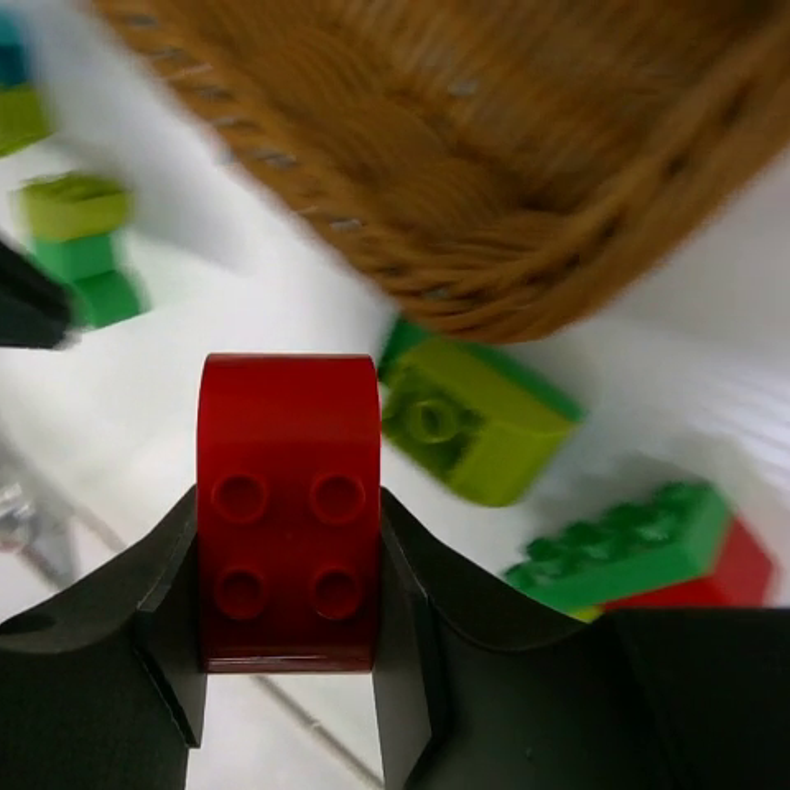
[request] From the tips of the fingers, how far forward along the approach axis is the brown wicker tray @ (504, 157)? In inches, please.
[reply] Around 2.9 inches to go.
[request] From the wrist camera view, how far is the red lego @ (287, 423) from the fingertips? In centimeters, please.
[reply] Around 4.3 centimeters to the red lego @ (287, 423).
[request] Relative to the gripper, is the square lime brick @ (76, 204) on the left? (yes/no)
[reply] yes
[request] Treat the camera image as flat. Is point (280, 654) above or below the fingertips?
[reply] Point (280, 654) appears below the fingertips in the camera image.
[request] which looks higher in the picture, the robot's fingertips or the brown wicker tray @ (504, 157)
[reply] In the picture, the brown wicker tray @ (504, 157) appears higher than the robot's fingertips.
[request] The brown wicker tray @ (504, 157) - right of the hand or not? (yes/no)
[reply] yes
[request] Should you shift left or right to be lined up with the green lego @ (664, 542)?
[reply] That's right.
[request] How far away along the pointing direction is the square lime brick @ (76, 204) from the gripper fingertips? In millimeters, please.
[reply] Something like 159 millimeters.
